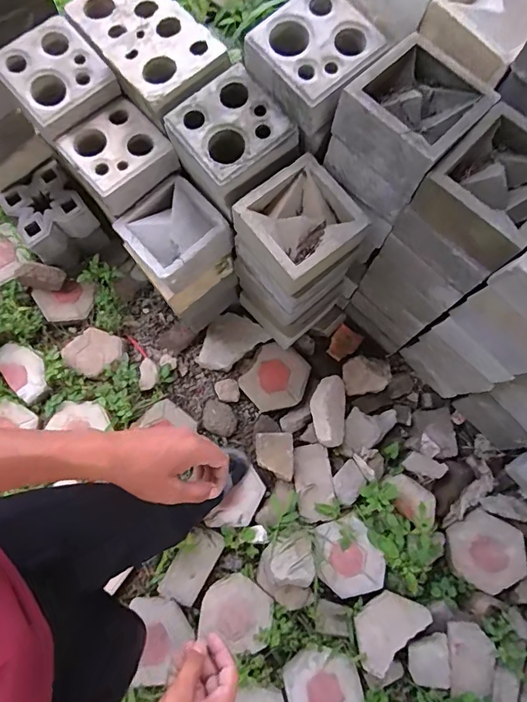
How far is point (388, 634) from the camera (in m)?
1.194
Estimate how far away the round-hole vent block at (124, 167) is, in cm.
103.1
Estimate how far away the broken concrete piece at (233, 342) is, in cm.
137.5
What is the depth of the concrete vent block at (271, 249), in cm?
93.7
